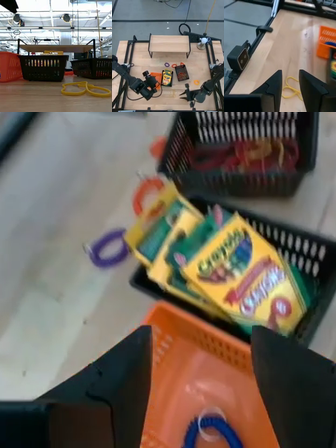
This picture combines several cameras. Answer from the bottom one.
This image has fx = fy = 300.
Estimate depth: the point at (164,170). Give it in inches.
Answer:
13 inches
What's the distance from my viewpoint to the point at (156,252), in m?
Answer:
0.26 metres
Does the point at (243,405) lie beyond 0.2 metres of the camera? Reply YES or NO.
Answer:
YES
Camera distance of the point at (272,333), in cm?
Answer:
10 centimetres
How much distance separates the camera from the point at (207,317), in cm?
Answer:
24 centimetres
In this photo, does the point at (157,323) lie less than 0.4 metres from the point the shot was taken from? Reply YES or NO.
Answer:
YES
